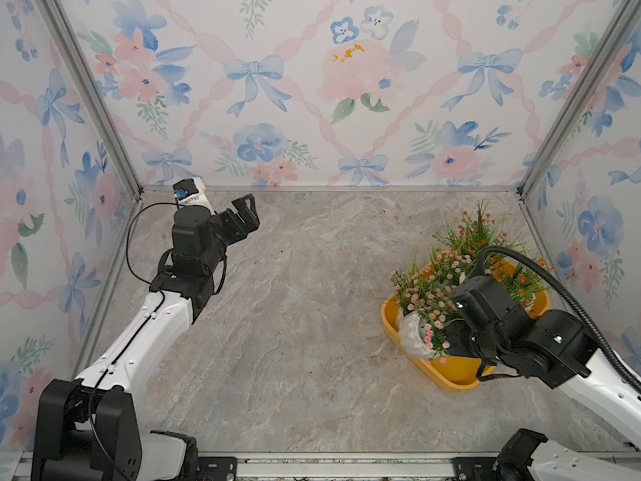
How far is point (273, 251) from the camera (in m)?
1.087
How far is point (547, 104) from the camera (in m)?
1.044
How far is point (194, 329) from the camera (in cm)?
94.8
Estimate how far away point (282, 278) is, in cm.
103.5
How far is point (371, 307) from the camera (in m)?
0.985
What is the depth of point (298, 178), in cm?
124.2
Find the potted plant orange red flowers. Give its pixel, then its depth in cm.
(525, 287), 87.4 cm
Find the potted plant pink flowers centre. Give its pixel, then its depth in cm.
(433, 277), 83.9 cm
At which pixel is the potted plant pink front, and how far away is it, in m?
(420, 323), 0.728 m
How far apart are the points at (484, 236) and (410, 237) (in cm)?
23.0
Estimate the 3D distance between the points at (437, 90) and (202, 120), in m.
0.608
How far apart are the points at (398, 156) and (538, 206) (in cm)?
45.2
